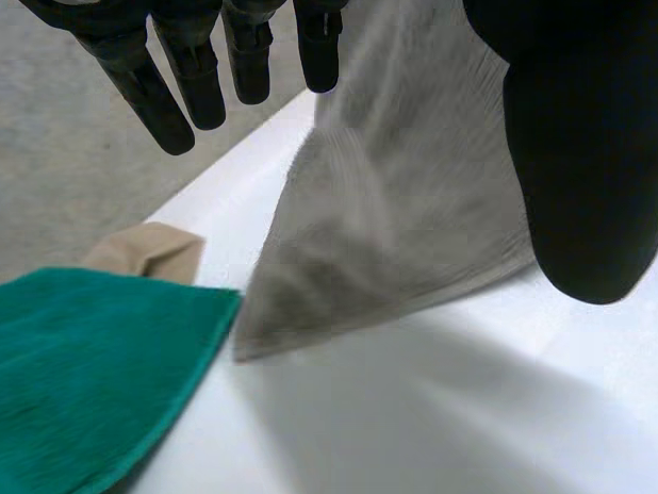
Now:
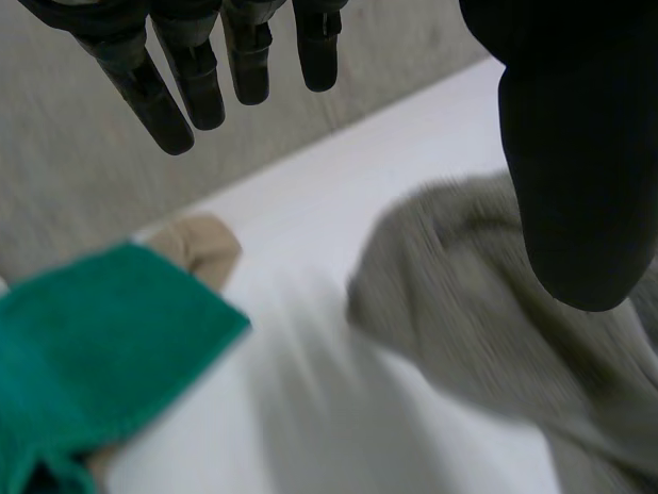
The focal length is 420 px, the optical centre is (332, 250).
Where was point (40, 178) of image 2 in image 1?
out of view
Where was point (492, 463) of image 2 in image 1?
out of view
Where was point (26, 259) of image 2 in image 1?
out of view
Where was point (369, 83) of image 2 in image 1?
[287, 60]
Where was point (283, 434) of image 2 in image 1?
[364, 401]
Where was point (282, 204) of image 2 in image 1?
[236, 187]
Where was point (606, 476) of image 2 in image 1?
out of view
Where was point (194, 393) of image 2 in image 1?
[202, 406]
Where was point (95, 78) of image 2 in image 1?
out of view
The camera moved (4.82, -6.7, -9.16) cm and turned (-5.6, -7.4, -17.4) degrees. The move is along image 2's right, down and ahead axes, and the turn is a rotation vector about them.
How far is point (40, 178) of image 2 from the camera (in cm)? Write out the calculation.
In image 1: out of view, so can't triangulate
Estimated depth: about 53.8 cm
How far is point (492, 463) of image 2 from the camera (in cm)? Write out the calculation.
In image 1: out of view, so can't triangulate
Estimated depth: about 21.0 cm
